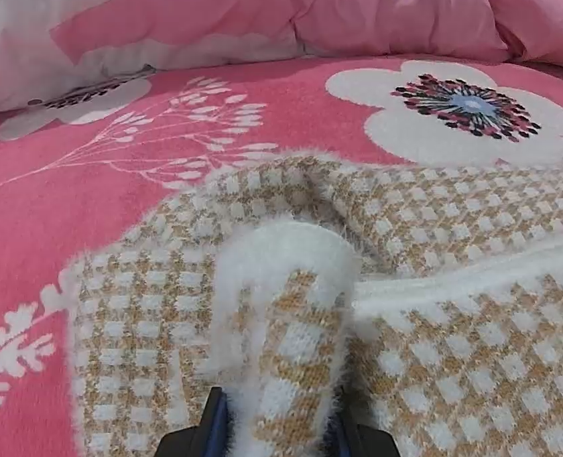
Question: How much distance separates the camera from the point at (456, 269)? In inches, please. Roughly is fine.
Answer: Close to 5 in.

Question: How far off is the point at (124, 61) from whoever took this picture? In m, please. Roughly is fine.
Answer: Looks like 0.40 m.

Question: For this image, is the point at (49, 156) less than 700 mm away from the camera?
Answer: yes

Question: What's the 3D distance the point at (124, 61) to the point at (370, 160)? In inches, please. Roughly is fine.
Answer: roughly 12 in

